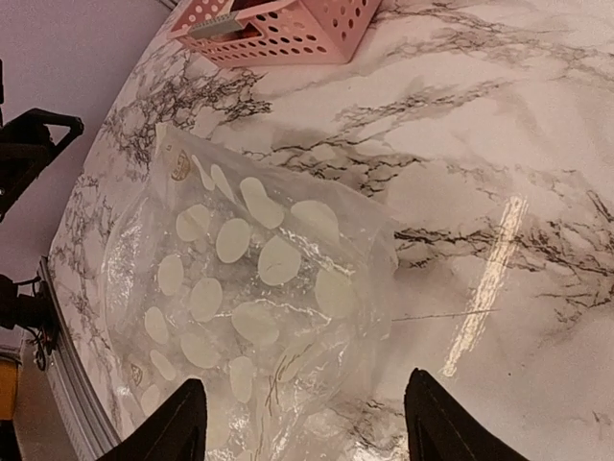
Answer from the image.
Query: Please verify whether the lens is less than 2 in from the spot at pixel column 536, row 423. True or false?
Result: False.
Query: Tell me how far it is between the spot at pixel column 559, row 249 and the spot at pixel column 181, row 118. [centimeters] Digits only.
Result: 40.8
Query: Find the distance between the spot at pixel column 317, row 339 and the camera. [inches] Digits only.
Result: 6.5
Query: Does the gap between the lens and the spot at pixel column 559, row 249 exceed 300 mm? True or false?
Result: False.
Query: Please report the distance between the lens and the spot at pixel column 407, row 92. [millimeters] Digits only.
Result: 212
